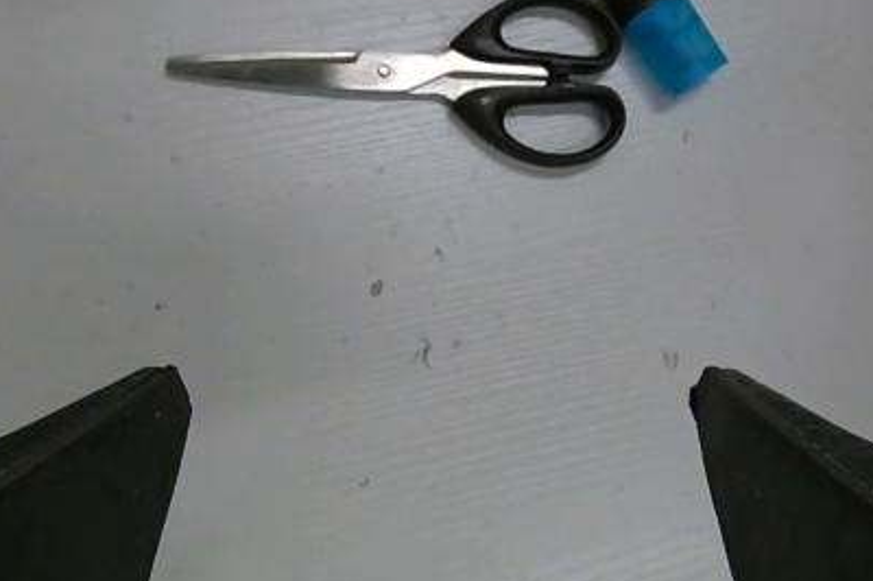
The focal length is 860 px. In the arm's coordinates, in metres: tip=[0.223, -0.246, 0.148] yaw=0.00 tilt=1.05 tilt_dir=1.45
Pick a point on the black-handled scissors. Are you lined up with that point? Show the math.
Black-handled scissors: pixel (489, 77)
Spot straight below the gripper: (368, 400)
Gap right in the image ~ 0.040 m
Gap up in the image ~ 0.112 m
Image right, in the arm's axes = (cos(yaw), sin(yaw)) = (cos(0.00), sin(0.00)) = (1.000, 0.000)
Image up, in the arm's axes = (-sin(yaw), cos(yaw)) = (0.000, 1.000)
Move = gap right * image right + gap up * image up = 0.040 * (1.000, 0.000) + 0.112 * (0.000, 1.000) = (0.040, 0.112) m
Goal = tip + move = (0.223, -0.246) + (0.040, 0.112) = (0.263, -0.134) m
Length of the move = sqrt(0.040**2 + 0.112**2) = 0.119 m
Lined up (within 0.02 m)? 0.119 >= 0.02, so no
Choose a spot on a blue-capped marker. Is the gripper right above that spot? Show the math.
Blue-capped marker: pixel (658, 18)
Spot straight below the gripper: (368, 400)
Gap right in the image ~ 0.099 m
Gap up in the image ~ 0.135 m
Image right, in the arm's axes = (cos(yaw), sin(yaw)) = (cos(0.00), sin(0.00)) = (1.000, 0.000)
Image up, in the arm's axes = (-sin(yaw), cos(yaw)) = (0.000, 1.000)
Move = gap right * image right + gap up * image up = 0.099 * (1.000, 0.000) + 0.135 * (0.000, 1.000) = (0.099, 0.135) m
Goal = tip + move = (0.223, -0.246) + (0.099, 0.135) = (0.322, -0.111) m
Length of the move = sqrt(0.099**2 + 0.135**2) = 0.167 m
Lined up (within 0.02 m)? 0.167 >= 0.02, so no
